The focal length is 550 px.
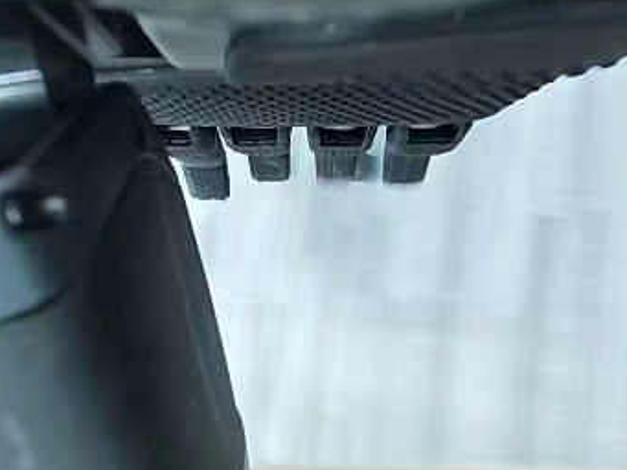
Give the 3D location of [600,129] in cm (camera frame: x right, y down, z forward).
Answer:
(36.3, -13.2, 72.6)

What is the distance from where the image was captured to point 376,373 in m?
0.934

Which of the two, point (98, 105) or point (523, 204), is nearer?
point (98, 105)

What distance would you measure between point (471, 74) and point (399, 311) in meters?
0.878

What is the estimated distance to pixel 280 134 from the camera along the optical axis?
11.6cm

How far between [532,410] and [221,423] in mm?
719

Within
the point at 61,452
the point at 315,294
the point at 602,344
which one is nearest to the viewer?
the point at 61,452

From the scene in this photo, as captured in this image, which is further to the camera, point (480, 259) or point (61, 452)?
point (480, 259)

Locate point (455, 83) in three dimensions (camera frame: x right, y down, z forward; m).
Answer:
(0.017, -0.019, 0.071)

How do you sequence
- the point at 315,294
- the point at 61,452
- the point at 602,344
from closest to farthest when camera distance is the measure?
the point at 61,452 < the point at 602,344 < the point at 315,294

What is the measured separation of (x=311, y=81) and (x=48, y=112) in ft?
0.104

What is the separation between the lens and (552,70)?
6.8cm

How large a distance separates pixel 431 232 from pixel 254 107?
0.852 metres

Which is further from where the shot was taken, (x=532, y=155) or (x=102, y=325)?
(x=532, y=155)

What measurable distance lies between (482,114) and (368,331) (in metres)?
0.904

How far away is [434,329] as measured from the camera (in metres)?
0.855

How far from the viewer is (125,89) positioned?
0.062m

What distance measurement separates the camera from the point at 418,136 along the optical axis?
4.64 inches

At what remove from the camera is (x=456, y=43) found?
2.29 inches

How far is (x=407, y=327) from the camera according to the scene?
90.0cm

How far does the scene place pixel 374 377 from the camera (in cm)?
93.1

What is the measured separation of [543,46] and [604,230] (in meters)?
0.707

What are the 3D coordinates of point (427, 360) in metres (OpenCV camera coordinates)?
(0.177, 0.197, 0.850)
